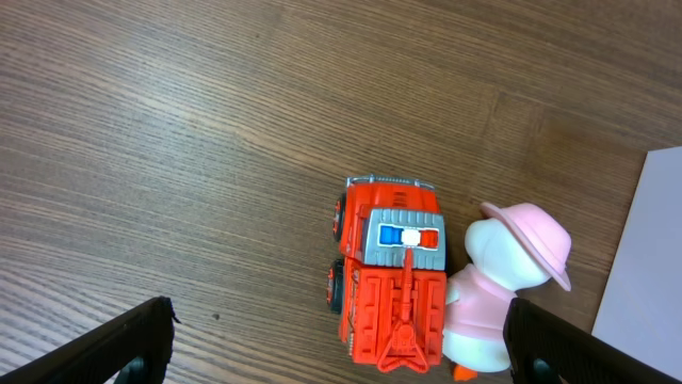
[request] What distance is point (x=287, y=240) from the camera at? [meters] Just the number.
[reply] 0.230
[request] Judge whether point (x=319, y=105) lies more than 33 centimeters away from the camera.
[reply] no
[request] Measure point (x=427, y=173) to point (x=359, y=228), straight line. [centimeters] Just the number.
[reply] 8.2
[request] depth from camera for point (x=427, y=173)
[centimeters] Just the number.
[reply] 24.2
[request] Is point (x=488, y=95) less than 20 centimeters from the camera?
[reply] no
